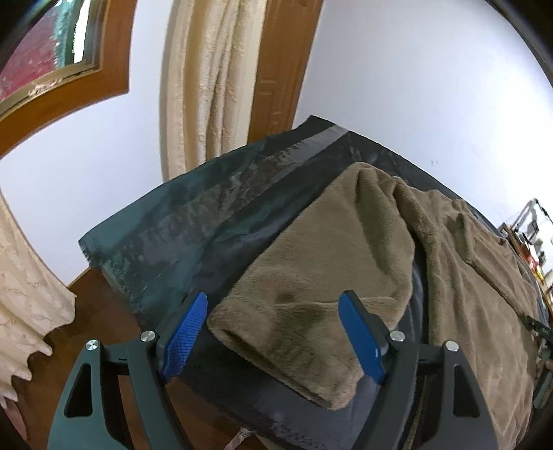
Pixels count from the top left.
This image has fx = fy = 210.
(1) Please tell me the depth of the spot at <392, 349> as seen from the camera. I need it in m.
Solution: 0.062m
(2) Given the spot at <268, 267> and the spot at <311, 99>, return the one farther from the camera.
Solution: the spot at <311, 99>
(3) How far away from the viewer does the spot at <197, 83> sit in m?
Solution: 0.550m
